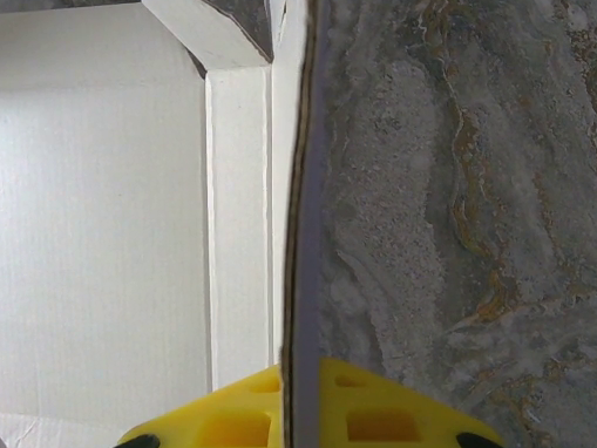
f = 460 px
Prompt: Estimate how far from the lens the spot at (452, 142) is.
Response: Around 27.7 cm.

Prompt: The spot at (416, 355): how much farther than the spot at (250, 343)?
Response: Something like 4.7 cm.

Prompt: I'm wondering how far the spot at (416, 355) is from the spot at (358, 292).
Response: 5.0 cm or so.

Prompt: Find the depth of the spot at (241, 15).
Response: Depth: 29.0 cm.

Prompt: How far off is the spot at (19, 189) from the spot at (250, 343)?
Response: Somewhere around 14.2 cm.

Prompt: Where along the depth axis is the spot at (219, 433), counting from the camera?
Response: Roughly 7.3 cm from the viewpoint.

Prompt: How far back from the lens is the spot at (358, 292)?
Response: I'd estimate 27.2 cm.

